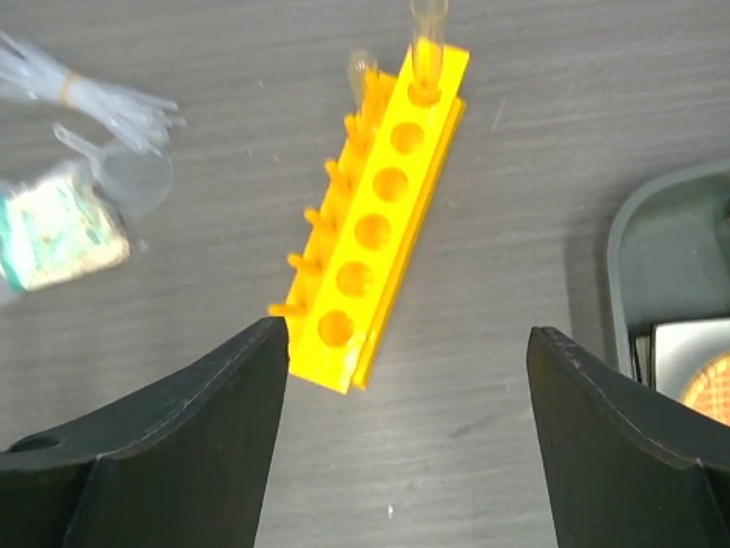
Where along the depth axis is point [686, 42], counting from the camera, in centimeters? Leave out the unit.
45.8
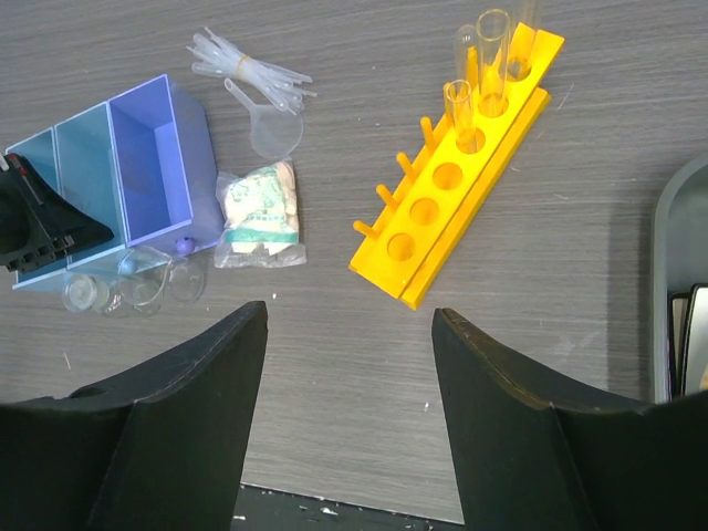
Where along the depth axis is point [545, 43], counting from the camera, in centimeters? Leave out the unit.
31.7
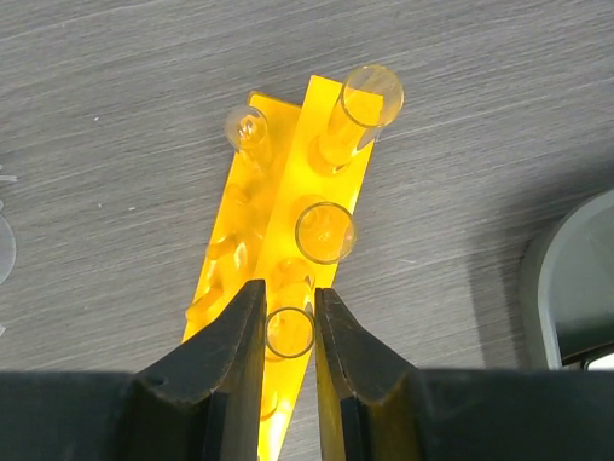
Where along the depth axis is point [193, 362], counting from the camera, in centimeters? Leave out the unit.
8.5
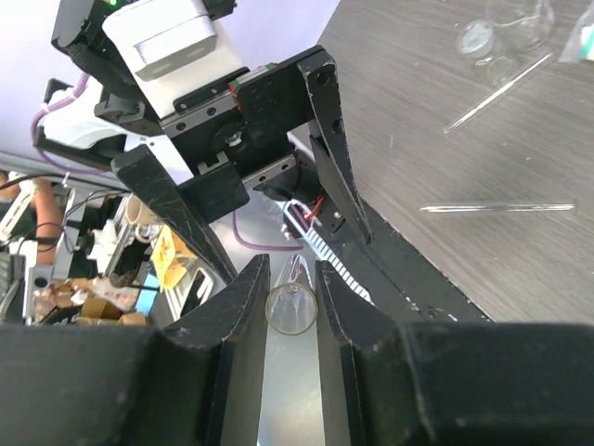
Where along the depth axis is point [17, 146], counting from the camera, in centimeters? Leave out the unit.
65.1
